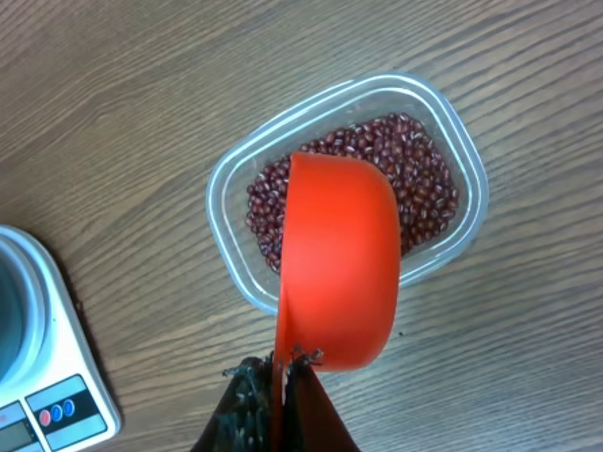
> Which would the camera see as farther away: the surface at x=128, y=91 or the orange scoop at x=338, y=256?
The surface at x=128, y=91.
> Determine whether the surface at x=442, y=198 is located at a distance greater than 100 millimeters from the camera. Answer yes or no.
Yes.
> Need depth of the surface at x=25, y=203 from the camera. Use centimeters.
Approximately 40 centimeters.
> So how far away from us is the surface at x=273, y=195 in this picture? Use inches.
Approximately 12 inches.
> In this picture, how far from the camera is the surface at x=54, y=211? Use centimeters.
Approximately 39 centimeters.
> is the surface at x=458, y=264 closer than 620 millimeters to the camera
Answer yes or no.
Yes.
